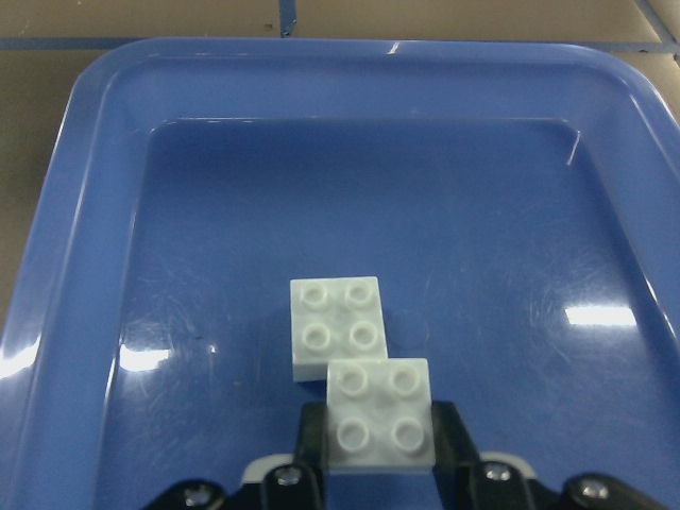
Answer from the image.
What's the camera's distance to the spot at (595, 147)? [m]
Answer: ~0.248 meters
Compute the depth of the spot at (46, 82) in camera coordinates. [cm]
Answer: ~25.1 centimeters
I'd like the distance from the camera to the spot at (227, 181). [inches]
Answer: ~8.8 inches
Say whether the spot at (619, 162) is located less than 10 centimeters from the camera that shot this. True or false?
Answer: false
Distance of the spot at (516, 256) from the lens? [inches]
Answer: ~8.4 inches
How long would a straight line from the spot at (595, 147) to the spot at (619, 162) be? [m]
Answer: ~0.016 meters
